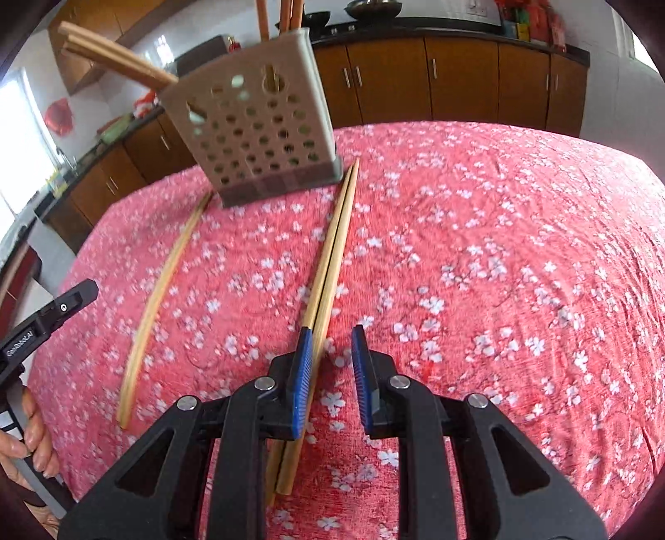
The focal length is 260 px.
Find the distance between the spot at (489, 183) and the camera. Around 19.0 cm.
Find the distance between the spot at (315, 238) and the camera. Around 19.1 cm.
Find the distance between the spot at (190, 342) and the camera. Around 15.6 cm.
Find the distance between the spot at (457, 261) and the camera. Around 15.0 cm.
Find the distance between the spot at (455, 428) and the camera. Around 6.2 cm.
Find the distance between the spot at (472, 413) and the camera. Around 6.0 cm.
